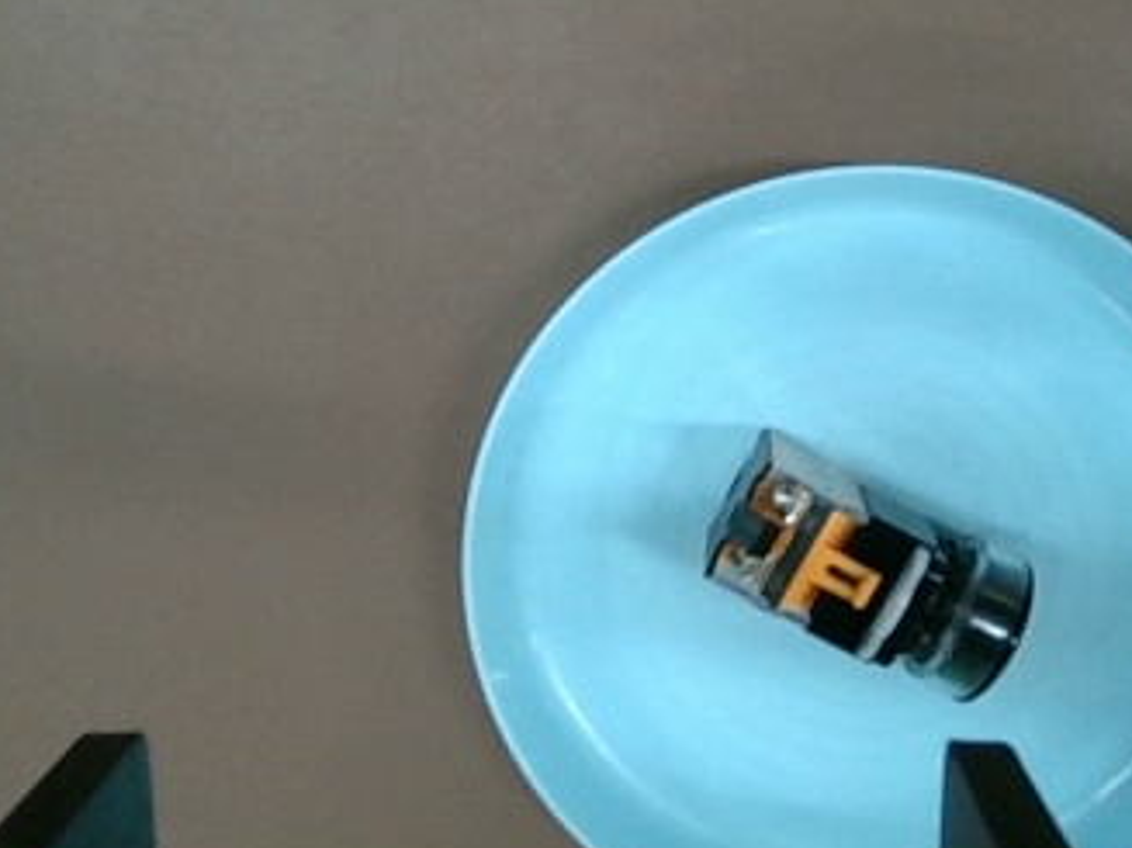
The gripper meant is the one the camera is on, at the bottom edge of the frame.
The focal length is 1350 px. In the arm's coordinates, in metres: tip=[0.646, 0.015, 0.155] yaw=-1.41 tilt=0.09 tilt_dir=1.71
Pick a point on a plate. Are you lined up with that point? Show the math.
Plate: at (621, 465)
Where the gripper would land: (644, 510)
Offset right in the image ≈ -0.005 m
Offset up in the image ≈ 0.011 m
Image right, in the arm's axes = (cos(yaw), sin(yaw)) = (cos(-1.41), sin(-1.41)) = (0.160, -0.987)
Image up, in the arm's axes = (-sin(yaw), cos(yaw)) = (0.987, 0.160)
Move = offset right · image right + offset up · image up = -0.005 · (0.160, -0.987) + 0.011 · (0.987, 0.160) = (0.010, 0.007) m
Goal = tip + move = (0.646, 0.015) + (0.010, 0.007) = (0.656, 0.022) m
Distance to move = √(0.010² + 0.007²) = 0.012 m
Lined up (within 0.02 m)? 0.012 < 0.02, so yes
